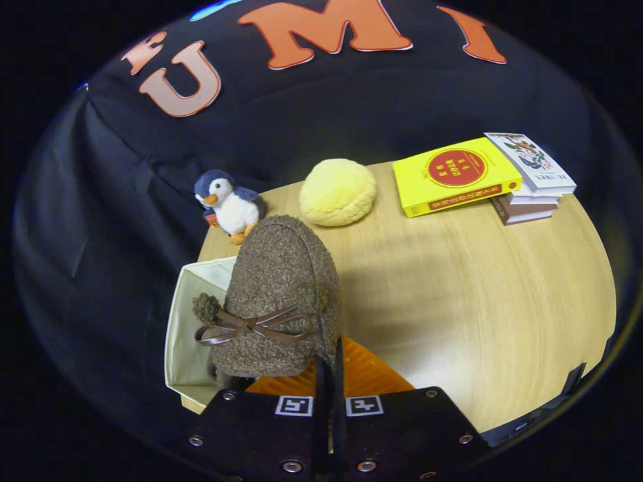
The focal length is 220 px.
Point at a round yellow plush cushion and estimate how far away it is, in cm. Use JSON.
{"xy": [337, 191], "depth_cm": 40.8}
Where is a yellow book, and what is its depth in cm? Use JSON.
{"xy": [455, 175], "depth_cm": 38.5}
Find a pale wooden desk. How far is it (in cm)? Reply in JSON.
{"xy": [485, 308], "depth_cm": 30.0}
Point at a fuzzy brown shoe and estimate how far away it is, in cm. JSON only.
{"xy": [279, 294], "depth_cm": 13.0}
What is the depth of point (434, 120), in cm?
45.1
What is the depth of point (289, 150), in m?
0.621
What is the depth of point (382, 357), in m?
0.322
